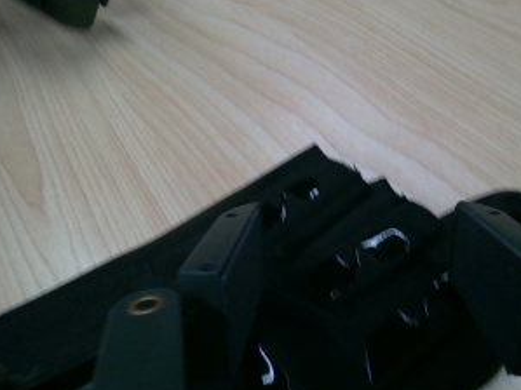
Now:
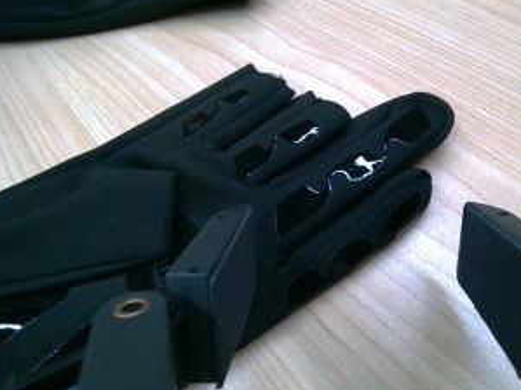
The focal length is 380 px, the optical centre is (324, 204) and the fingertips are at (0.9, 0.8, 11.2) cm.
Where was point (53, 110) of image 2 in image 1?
[118, 170]
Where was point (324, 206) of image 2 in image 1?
[422, 342]
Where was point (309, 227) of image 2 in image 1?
[404, 368]
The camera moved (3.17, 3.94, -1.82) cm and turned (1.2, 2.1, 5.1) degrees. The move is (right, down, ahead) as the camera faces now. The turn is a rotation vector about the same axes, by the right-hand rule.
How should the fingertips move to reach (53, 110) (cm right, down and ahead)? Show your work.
Match in image 1: (118, 170)
Lens distortion: small
Corrected for the turn = (118, 170) rotated by (-1.2, -2.1, -5.1) degrees = (98, 197)
Shift in y = 197 - 110 = 87 px
Pixels from centre = 197 - 204 = -7 px
Depth = (focal length × move down - pixels from centre × move ahead) / shift = (380 × 3.94 - (-7) × (-1.82)) / 87 = (1497.2 - 12.74) / 87 = 1484.46 / 87 = 17.1 cm
Right of the camera ≈ -12.4 cm
Down from the camera ≈ -4.3 cm
From the fingertips = (right, down, depth) - fingertips = (-12.4, -4.3, 17.1) - (0.9, 0.8, 11.2) = (-13.3, -5.1, 5.9) cm
Is that point where the fingertips would close? no
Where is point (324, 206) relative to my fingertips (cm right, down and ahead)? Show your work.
Match in image 1: (422, 342)
Lens distortion: small
Corrected for the turn = (422, 342) rotated by (-1.2, -2.1, -5.1) degrees = (420, 341)
Shift in y = 341 - 206 = 135 px
Pixels from centre = 341 - 204 = 137 px
Depth = (focal length × move down - pixels from centre × move ahead) / shift = (380 × 3.94 - 137 × (-1.82)) / 135 = (1497.2 - (-249.34)) / 135 = 1746.54 / 135 = 12.9 cm
Right of the camera = (x - centre x) × depth / focal length = (324 - 324) × 12.9 / 380 = 0.0 cm
Down from the camera = (y - centre y) × depth / focal length = (206 - 204) × 12.9 / 380 = 0.1 cm
From the fingertips = (right, down, depth) - fingertips = (0.0, 0.1, 12.9) - (0.9, 0.8, 11.2) = (-0.9, -0.7, 1.7) cm
Is that point where the fingertips would close? no
